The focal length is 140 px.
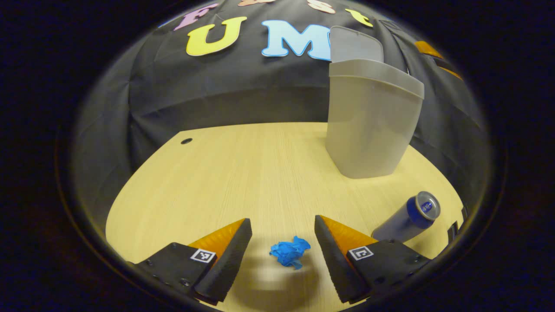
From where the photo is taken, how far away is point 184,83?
19.92 inches

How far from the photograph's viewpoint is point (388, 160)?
257 mm

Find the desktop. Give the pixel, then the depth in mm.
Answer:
(225,173), 345 mm

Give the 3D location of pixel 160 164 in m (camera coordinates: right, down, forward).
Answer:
(-0.441, 0.022, 0.391)

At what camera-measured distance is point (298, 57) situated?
49.3 centimetres

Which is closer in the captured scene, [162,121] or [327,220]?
[327,220]

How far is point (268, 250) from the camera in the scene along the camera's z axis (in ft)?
0.553

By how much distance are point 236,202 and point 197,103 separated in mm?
645

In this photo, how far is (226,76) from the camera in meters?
0.529

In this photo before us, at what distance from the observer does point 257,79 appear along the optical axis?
0.556 meters

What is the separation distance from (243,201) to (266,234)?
0.094m

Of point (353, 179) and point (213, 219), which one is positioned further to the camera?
point (353, 179)

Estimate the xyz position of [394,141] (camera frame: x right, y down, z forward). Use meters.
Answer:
(0.257, -0.045, 0.220)

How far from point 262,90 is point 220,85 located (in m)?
0.218

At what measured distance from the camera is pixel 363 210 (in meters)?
0.219

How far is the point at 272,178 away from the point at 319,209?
13.7 cm

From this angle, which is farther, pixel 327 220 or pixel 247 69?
pixel 247 69

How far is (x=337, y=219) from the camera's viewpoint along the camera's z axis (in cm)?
21.1
